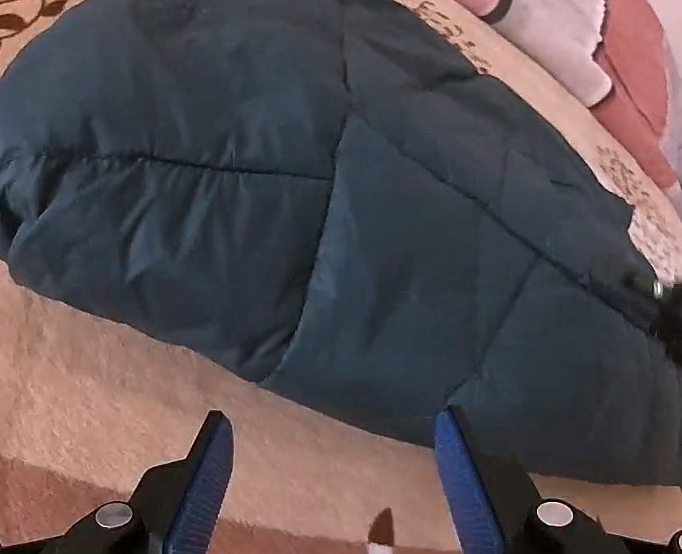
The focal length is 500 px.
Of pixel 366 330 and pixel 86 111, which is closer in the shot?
pixel 86 111

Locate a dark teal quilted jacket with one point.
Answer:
[276,187]

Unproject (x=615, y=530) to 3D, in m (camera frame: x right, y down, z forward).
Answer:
(0.211, 0.190, 0.300)

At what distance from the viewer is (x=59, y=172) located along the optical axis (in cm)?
13.6

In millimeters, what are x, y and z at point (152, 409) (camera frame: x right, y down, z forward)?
(-73, 51, 177)

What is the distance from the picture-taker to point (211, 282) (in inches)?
6.32

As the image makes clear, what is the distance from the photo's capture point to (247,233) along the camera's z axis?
6.47 inches

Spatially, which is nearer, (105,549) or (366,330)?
(105,549)

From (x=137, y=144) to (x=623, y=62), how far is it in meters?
1.371

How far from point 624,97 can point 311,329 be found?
127.5cm

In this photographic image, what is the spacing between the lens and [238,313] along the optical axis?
16.7cm

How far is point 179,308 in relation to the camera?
0.529 feet

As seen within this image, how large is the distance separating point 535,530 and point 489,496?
1.2 cm

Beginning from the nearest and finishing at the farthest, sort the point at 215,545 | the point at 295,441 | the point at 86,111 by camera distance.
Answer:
1. the point at 86,111
2. the point at 215,545
3. the point at 295,441

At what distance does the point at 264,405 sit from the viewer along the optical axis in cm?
20.6

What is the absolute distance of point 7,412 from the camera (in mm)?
144

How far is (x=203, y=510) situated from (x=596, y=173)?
2.670 ft

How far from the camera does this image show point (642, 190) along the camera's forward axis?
93.2 cm
